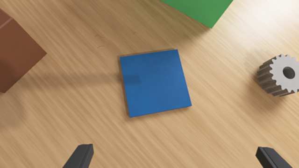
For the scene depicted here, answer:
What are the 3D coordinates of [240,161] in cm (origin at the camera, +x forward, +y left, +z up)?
(17.6, -8.4, -7.3)

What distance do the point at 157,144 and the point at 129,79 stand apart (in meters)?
0.065

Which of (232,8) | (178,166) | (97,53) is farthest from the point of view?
(232,8)

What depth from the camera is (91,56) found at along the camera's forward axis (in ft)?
0.619

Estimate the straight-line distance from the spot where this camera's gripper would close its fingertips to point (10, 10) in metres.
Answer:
0.211

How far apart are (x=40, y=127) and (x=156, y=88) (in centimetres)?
10.9

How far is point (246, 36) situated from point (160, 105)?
12.9cm

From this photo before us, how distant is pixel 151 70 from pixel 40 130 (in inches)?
4.45

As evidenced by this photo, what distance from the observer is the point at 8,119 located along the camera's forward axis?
0.542ft

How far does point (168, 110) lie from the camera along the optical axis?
18.2cm

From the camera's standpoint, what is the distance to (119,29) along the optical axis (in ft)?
0.657

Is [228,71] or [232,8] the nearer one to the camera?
[228,71]

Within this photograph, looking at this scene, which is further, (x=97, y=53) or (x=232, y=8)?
(x=232, y=8)

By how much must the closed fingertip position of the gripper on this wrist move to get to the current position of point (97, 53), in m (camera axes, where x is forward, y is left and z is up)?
(0.092, 0.065, 0.064)

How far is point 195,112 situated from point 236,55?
8.0cm

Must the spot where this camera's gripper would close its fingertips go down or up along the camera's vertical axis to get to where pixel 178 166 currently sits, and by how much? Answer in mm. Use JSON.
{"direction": "down", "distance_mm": 40}

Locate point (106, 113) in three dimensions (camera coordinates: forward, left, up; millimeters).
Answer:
(175, 40, -27)

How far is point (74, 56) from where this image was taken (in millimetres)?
187

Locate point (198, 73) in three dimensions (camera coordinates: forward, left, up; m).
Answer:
(0.196, -0.050, 0.011)

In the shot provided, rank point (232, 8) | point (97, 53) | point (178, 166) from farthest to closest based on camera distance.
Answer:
1. point (232, 8)
2. point (97, 53)
3. point (178, 166)

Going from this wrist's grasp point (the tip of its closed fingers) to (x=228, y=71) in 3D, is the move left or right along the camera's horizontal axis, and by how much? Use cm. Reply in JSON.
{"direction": "right", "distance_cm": 7.1}

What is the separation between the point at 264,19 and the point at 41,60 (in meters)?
0.249

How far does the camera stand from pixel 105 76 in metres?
0.185

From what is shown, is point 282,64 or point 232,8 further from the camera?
point 232,8

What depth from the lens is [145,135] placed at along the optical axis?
0.174 m

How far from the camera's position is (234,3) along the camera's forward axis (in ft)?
0.741

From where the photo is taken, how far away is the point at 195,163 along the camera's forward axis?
6.76 inches
